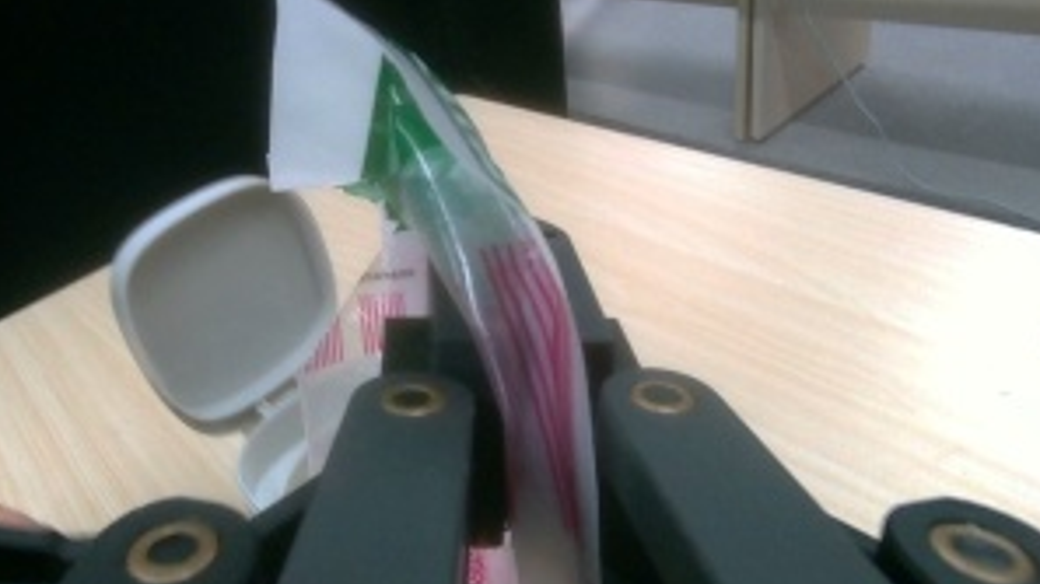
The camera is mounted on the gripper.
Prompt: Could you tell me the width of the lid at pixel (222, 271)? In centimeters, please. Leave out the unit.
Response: 7.4

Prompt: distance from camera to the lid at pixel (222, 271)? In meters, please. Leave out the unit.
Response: 0.251

